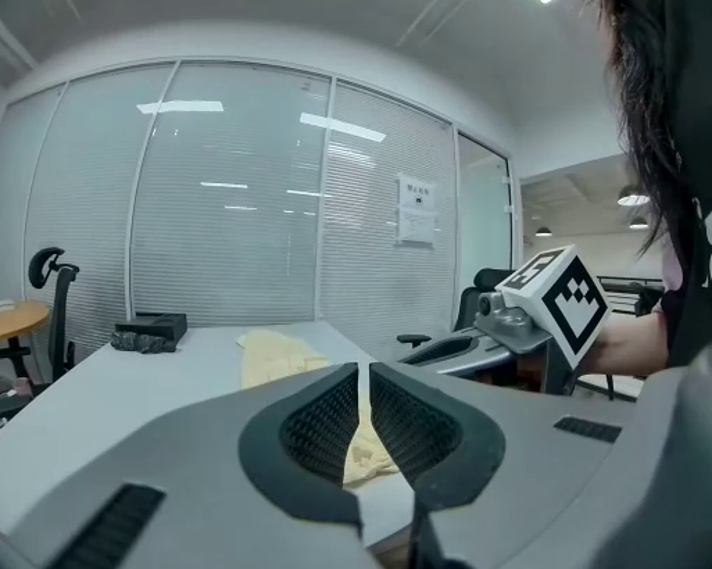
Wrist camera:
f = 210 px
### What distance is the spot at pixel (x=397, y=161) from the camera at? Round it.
Roughly 1.27 meters.

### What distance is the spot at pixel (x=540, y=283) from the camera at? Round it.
Roughly 0.12 meters.

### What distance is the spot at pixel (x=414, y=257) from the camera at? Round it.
Roughly 1.40 meters.

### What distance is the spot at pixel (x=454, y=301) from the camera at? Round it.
Roughly 1.58 meters.

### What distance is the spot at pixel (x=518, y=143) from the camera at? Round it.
Roughly 1.71 meters.

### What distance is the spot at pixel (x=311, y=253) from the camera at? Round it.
Roughly 1.15 meters.

